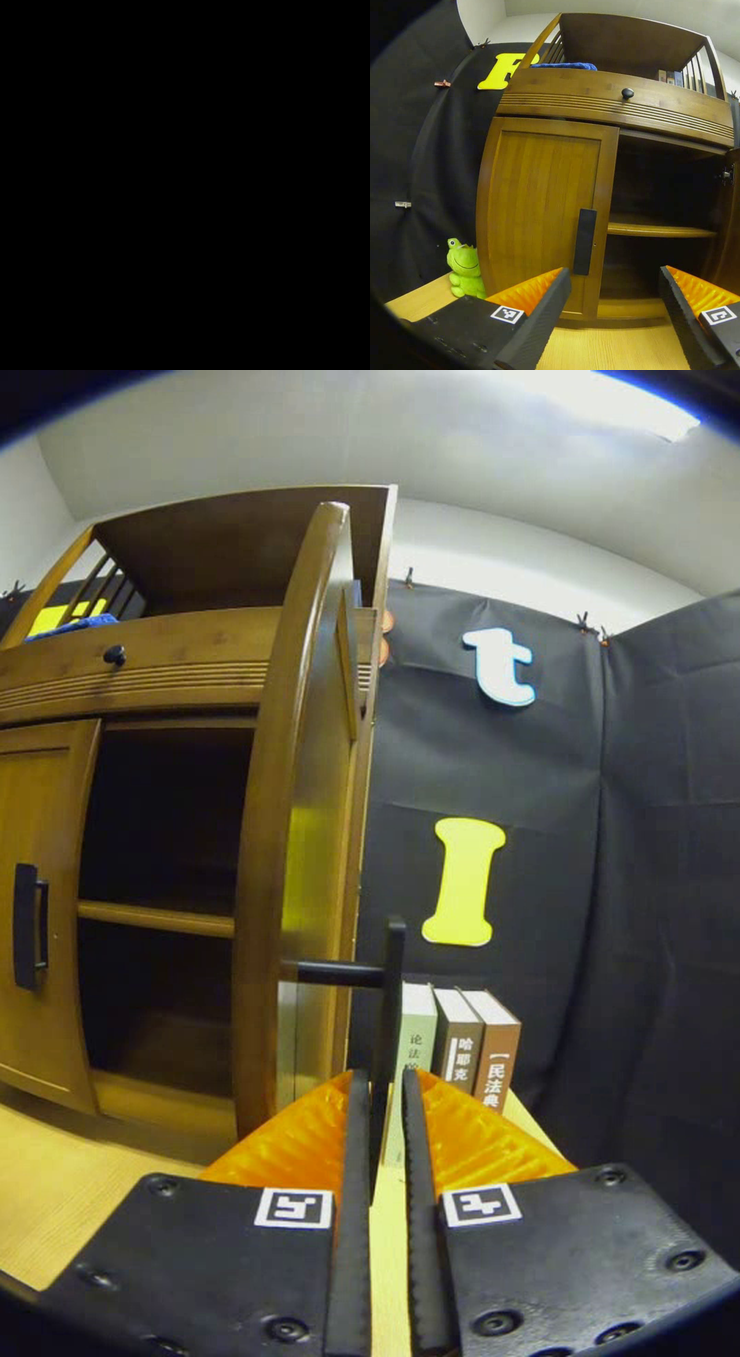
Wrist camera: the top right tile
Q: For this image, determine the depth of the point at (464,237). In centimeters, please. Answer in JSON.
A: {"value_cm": 93.6}
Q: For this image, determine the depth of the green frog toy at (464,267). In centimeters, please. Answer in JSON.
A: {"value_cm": 52.2}
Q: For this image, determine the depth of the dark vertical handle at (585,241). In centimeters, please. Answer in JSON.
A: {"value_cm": 35.5}
